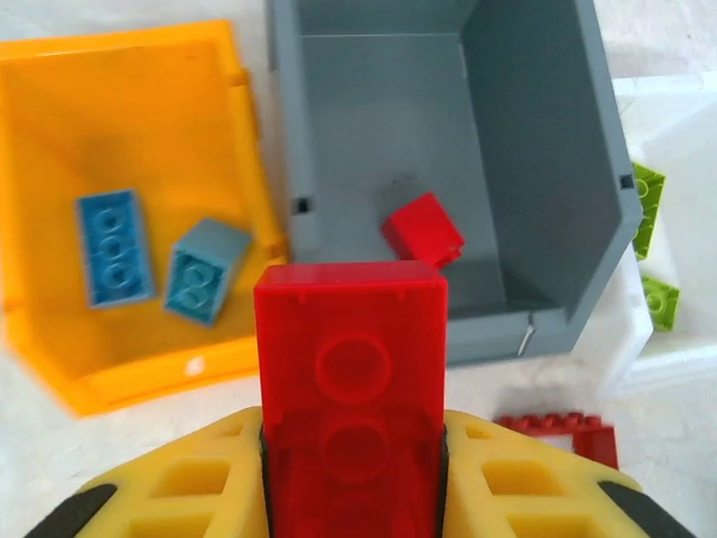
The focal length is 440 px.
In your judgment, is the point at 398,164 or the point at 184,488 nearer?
the point at 184,488

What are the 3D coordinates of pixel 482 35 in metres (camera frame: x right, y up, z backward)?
(0.088, 0.159, -0.294)

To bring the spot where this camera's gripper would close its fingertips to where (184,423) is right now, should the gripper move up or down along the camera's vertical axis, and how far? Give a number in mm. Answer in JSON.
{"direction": "down", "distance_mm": 55}

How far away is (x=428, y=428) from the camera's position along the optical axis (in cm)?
7.5

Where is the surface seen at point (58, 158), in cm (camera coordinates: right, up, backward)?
(-16.2, 6.2, -24.1)

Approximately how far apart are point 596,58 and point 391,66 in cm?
14.7

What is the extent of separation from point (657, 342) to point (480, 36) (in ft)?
0.807

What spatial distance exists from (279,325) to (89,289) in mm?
214

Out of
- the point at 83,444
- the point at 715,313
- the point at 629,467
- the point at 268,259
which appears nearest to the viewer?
the point at 268,259

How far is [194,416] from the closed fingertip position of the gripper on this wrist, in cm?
19.8

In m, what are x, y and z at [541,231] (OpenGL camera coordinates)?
(0.106, 0.022, -0.246)

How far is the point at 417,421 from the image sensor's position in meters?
0.074

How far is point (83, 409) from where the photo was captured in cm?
22.1

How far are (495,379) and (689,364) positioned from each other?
0.113m

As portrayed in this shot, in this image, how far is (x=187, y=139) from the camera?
28.1cm

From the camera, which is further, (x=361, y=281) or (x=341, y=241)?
(x=341, y=241)

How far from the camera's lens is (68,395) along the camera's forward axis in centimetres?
21.1

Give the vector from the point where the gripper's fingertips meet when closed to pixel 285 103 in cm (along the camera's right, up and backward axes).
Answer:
(-2.8, 10.2, -8.3)

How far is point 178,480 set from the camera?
66 millimetres

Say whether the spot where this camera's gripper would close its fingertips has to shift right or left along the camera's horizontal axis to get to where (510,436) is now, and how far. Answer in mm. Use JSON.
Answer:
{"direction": "right", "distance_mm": 27}

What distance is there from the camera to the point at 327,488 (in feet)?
0.249

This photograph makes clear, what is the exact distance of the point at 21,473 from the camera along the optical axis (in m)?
0.242

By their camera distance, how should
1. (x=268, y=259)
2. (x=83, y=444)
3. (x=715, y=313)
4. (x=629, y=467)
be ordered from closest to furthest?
(x=268, y=259)
(x=83, y=444)
(x=629, y=467)
(x=715, y=313)

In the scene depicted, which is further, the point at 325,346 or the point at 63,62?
the point at 63,62

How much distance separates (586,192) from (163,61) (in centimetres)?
22.1

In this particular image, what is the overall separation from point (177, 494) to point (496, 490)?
1.94 inches

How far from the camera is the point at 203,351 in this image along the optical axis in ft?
0.733
